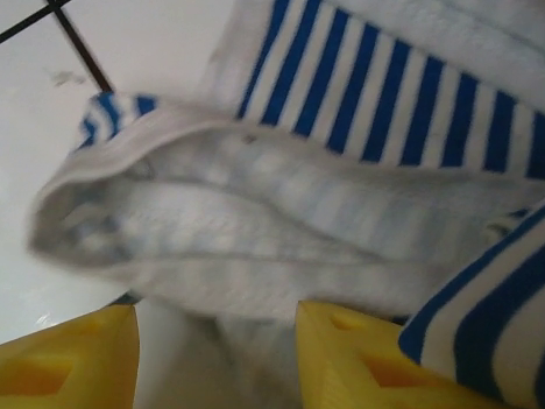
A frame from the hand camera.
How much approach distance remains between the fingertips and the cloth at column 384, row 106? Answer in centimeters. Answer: roughly 5.0 centimeters
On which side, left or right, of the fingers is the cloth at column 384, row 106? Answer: right
